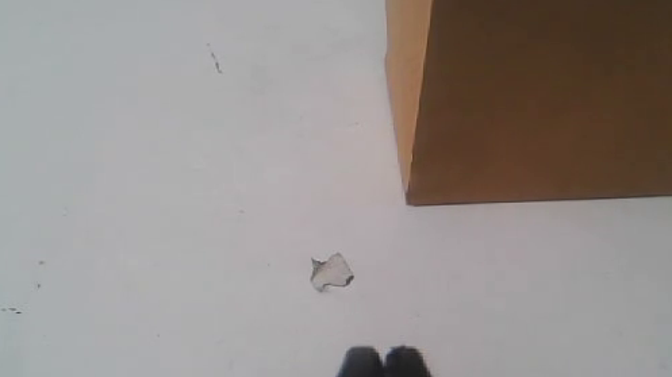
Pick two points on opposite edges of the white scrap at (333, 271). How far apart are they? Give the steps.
Physical size ≈ 2.1 cm
Opposite edges: (310, 277), (351, 267)
Apparent size = √((351 − 310)² + (277 − 267)²) = 42 px
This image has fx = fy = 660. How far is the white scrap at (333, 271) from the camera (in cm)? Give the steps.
Distance = focal length × physical size / apparent size = 660 × 2.1 / 42 = 33.0 cm
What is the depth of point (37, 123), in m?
0.438
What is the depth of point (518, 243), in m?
0.357
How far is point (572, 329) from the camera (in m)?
0.314
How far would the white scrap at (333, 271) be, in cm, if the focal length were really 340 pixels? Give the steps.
Distance = focal length × physical size / apparent size = 340 × 2.1 / 42 = 17.0 cm
